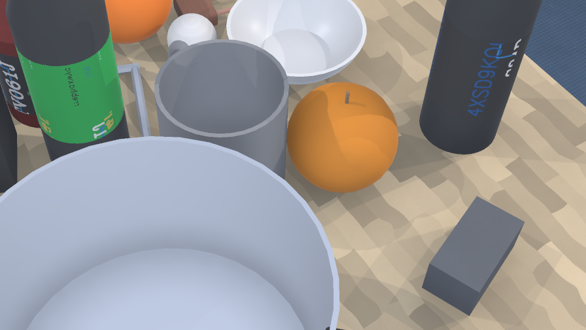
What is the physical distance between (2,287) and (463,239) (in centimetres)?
28.8

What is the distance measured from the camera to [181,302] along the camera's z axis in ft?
1.797

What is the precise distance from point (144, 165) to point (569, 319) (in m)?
0.294

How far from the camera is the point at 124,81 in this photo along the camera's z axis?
672 millimetres

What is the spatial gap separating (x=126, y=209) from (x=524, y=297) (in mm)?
269

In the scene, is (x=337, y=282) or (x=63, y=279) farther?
(x=63, y=279)

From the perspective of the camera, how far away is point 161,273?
0.560 metres

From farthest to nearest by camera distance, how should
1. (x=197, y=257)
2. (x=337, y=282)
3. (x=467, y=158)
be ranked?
(x=467, y=158), (x=197, y=257), (x=337, y=282)

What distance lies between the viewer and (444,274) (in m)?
0.539

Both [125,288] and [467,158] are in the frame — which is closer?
[125,288]

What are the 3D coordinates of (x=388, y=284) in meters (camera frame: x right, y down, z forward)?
(0.064, 0.080, 0.566)

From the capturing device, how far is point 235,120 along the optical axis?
24.59 inches

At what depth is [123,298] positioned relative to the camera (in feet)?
1.798

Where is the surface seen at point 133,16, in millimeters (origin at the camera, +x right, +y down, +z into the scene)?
(-123, -115, 652)

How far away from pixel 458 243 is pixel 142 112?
0.258m

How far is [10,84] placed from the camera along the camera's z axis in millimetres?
606

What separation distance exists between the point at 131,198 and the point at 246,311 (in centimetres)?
10.4

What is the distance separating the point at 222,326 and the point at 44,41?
207 millimetres

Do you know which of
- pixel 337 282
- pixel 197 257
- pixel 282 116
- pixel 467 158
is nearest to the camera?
pixel 337 282

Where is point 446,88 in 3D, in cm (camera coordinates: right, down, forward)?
(10.8, -5.4, 59.5)

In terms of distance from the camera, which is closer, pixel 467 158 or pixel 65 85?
pixel 65 85

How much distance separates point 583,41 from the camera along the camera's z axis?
2.039 metres

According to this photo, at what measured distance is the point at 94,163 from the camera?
491mm
